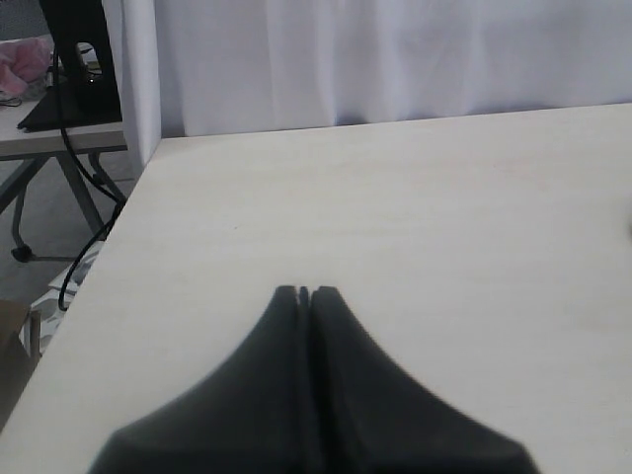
> The spot at x=378, y=385 and the spot at x=218, y=199: distance in cm?
49.0 centimetres
> From the camera, how far is the spot at x=327, y=355 in cm?
8.6 centimetres
> How far does the spot at x=218, y=199 lie from the point of view of this shot in cm?
54.9 centimetres
